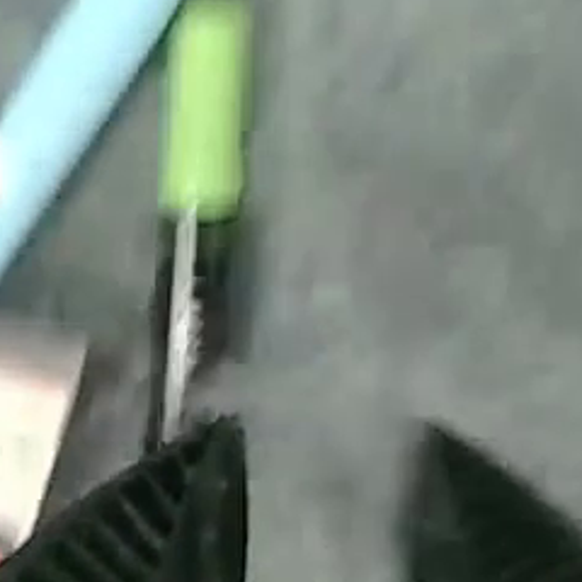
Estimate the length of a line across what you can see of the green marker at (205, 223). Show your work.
Real size ~ 1.0 cm
Edge pixels: (160, 221), (237, 226)
Apparent size = sqrt((237 - 160)**2 + (226 - 221)**2) = 77 px
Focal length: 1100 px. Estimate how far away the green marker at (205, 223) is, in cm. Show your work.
Distance from the camera = focal length * real size / apparent size = 1100 * 1.0 / 77 = 14.3 cm
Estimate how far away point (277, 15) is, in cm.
14.2
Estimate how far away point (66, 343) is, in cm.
15.5
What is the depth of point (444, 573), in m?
0.11
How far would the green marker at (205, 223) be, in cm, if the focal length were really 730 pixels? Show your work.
Distance from the camera = focal length * real size / apparent size = 730 * 1.0 / 77 = 9.5 cm
